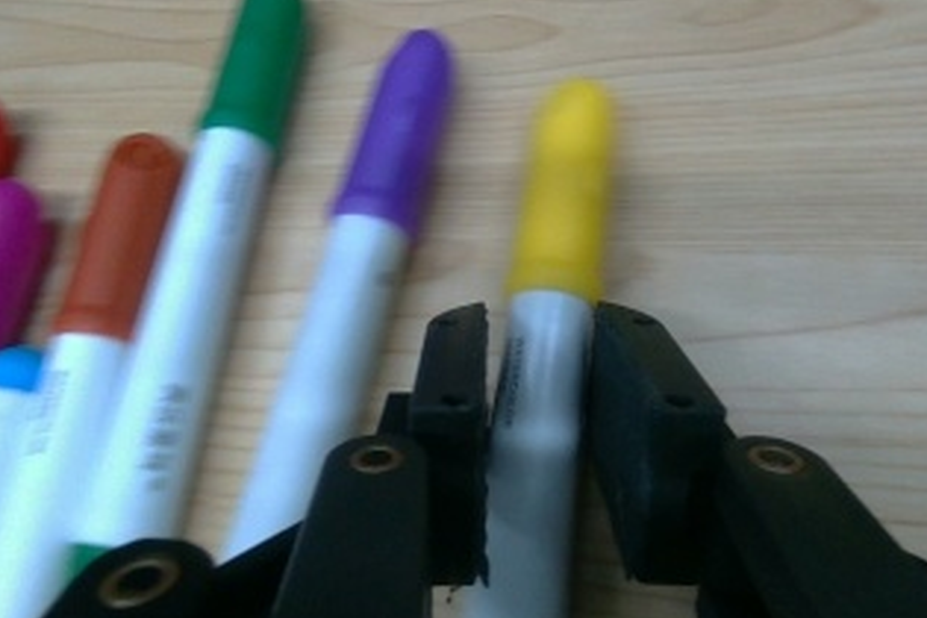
Q: Which way would a fan aimed from the yellow-capped marker at (557, 263) at the orange-red cap at (125, 228) push the air, right or left as seen by the camera?
A: Left.
Q: Scanning the image like a line of English text, which would you come to first, the orange-red cap at (125, 228) or the yellow-capped marker at (557, 263)?
A: The orange-red cap.
Q: If a spotlight crossed the photo starting at the right edge, would it light the purple marker at (319, 407) before or after lighting the centre?
A: After.
Q: Plotting raw top-origin pixel (x, y) centers on a standard y-up chart, which point sits nearer the chart's top, the orange-red cap at (125, 228) or the purple marker at (319, 407)?
A: The purple marker.
Q: Suppose the left side of the image were blacked out. Would the purple marker at (319, 407) be hidden?
A: Yes.
